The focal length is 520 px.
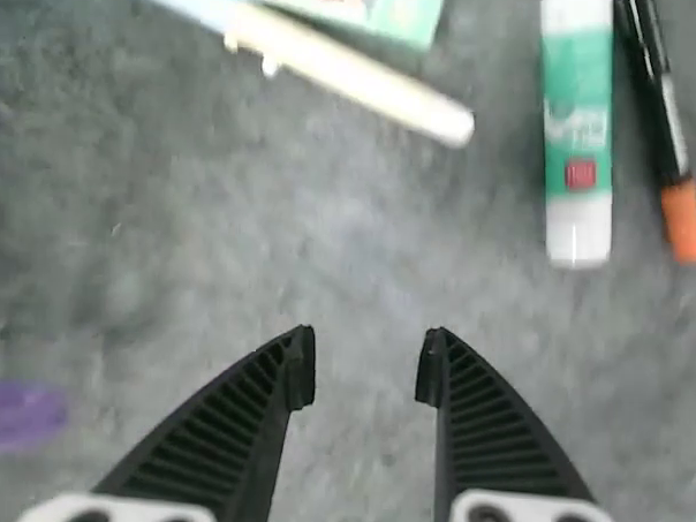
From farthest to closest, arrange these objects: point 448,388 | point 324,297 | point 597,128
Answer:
point 324,297, point 597,128, point 448,388

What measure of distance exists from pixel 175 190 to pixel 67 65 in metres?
0.052

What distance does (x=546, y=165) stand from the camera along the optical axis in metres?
0.168

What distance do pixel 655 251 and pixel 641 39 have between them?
72mm

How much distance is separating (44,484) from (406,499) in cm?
14.2

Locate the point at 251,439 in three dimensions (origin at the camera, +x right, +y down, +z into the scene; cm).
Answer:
(-1.7, 3.2, 9.3)

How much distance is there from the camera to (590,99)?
154mm

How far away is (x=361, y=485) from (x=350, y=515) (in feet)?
0.046

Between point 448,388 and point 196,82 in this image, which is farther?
point 196,82

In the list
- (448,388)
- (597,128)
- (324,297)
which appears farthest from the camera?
(324,297)

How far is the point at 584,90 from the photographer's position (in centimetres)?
15.4

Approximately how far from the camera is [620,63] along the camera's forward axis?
0.169m

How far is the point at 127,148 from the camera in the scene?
17.8 cm

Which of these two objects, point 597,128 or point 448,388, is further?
point 597,128

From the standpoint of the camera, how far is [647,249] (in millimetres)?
183

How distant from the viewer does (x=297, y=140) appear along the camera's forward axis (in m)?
0.176

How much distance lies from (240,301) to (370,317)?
0.156 feet

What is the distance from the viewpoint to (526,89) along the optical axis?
17.1 centimetres

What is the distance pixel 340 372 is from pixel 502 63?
122mm

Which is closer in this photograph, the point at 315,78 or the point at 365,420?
the point at 315,78

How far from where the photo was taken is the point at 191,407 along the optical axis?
0.097 metres

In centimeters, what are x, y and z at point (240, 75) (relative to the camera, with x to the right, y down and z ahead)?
(-3.5, -6.1, 17.2)

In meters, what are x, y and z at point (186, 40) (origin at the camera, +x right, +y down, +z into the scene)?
(-0.052, -0.071, 0.170)
